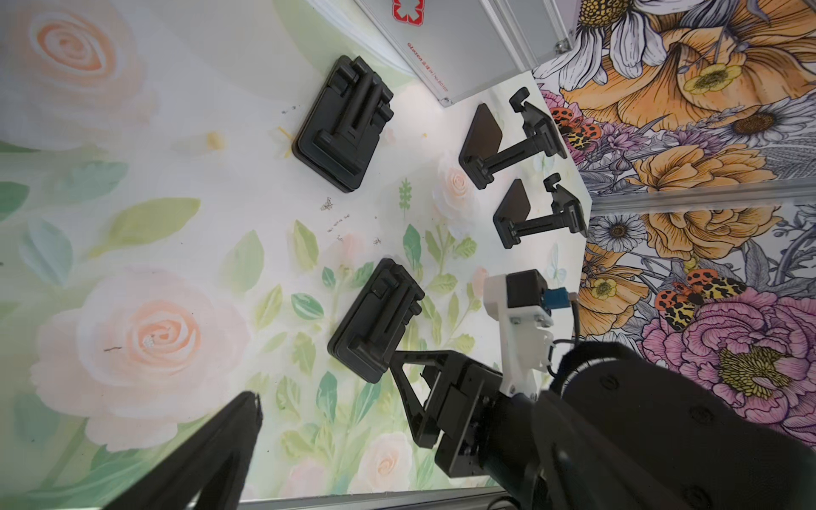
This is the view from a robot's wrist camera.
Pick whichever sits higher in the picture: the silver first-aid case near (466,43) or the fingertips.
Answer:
the silver first-aid case near (466,43)
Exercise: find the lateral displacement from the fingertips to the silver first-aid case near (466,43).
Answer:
7.2 cm to the right
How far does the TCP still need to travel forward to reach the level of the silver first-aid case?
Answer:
roughly 30.3 cm
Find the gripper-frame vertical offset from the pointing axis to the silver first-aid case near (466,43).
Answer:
13.2 cm up
